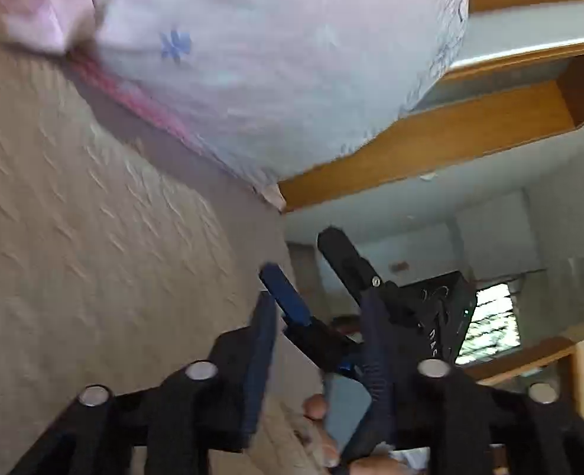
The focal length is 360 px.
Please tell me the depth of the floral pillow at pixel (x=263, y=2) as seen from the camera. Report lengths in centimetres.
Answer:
17.8
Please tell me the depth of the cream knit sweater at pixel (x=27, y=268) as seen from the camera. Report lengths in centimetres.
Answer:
13.1
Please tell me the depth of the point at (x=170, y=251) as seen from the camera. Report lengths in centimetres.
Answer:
25.6
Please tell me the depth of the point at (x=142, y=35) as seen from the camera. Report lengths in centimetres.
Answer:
17.1
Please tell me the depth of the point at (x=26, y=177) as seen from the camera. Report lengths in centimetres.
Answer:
13.8
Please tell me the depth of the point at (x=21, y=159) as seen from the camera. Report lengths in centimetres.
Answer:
13.5
